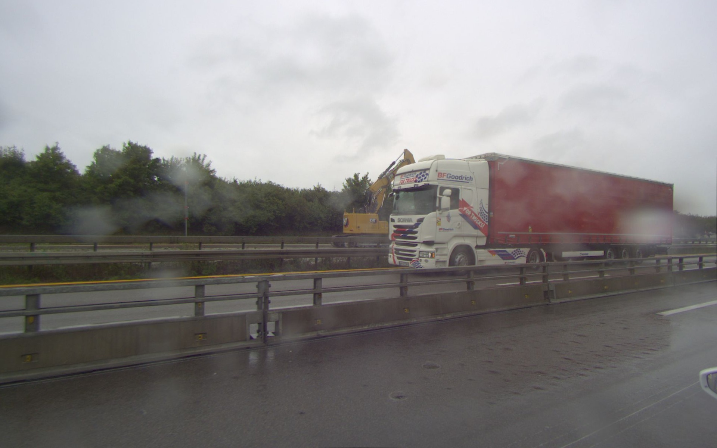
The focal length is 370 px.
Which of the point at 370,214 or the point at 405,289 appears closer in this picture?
the point at 405,289

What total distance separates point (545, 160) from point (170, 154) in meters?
33.2

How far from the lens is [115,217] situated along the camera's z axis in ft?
99.5

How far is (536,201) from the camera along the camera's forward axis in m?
13.8

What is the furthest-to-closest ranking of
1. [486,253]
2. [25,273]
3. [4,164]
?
[4,164]
[486,253]
[25,273]

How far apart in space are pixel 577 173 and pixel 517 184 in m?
3.88

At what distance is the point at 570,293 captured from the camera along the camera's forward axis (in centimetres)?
805

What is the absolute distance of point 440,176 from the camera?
12.3 metres

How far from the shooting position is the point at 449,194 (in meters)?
12.2

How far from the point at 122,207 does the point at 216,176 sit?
8363 mm

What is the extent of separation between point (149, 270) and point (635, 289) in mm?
13411

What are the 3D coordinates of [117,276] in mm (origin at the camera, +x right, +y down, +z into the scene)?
(-6705, 1301, 10107)

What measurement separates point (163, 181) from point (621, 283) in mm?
34172

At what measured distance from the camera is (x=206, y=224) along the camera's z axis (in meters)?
33.2

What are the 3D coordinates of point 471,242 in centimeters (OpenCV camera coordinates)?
(365, 49, 1225)

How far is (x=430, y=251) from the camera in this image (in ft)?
41.5

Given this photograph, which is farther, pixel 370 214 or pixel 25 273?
pixel 370 214

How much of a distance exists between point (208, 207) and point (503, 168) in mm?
29578

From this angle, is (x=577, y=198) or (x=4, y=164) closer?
(x=577, y=198)

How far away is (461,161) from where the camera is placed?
1218cm

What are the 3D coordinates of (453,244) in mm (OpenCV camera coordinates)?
(3004, 560, 12005)

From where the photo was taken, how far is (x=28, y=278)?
9195 millimetres

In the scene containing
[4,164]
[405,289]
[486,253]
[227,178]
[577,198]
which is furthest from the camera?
[227,178]
